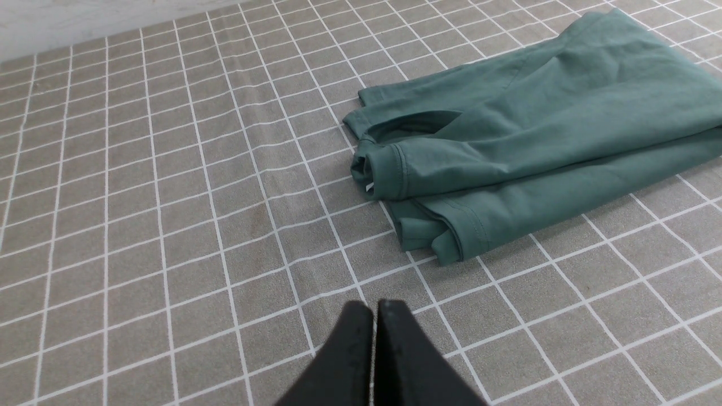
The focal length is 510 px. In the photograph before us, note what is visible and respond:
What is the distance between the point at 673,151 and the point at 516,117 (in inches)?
5.16

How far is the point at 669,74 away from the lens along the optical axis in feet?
1.523

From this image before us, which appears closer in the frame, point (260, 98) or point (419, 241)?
point (419, 241)

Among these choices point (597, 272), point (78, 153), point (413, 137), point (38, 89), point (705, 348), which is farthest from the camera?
point (38, 89)

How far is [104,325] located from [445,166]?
291 mm

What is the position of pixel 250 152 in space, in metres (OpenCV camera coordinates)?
(-0.112, -0.057, 0.506)

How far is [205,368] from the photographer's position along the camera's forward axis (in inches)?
13.91

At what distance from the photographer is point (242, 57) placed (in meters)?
0.637

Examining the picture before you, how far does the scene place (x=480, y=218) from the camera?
15.00 inches

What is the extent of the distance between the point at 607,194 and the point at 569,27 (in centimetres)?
23.2

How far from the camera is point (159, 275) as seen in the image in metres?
0.413

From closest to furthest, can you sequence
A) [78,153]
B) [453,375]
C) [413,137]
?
1. [453,375]
2. [413,137]
3. [78,153]

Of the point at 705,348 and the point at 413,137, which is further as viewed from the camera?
the point at 413,137

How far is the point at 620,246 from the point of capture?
388 mm

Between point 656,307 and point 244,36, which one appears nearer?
point 656,307

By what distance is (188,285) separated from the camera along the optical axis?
404 mm

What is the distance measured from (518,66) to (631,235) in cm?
23.1

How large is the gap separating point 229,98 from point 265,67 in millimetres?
68

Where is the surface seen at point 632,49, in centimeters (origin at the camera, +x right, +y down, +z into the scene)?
(26.1, -15.6, 49.9)

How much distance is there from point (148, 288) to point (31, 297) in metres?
0.098

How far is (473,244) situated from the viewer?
1.233 feet

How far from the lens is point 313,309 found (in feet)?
1.229

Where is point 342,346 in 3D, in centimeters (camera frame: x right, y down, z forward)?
(-0.4, 2.5, 9.1)
